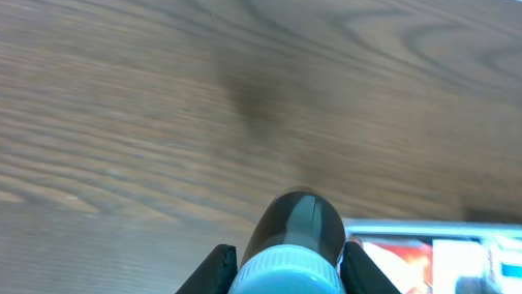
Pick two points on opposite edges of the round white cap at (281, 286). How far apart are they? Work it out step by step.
Real size: about 2.3 cm
Opposite edges: (232, 286), (342, 286)
Size in pixels = 342 - 232 = 110 px
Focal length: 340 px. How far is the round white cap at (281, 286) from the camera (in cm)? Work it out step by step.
Depth = focal length * real size / size in pixels = 340 * 2.3 / 110 = 7.1 cm
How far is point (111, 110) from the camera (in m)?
0.322
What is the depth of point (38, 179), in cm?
29.6
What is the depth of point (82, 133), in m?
0.312
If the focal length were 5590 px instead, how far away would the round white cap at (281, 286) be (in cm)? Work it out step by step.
Depth = focal length * real size / size in pixels = 5590 * 2.3 / 110 = 116.9 cm
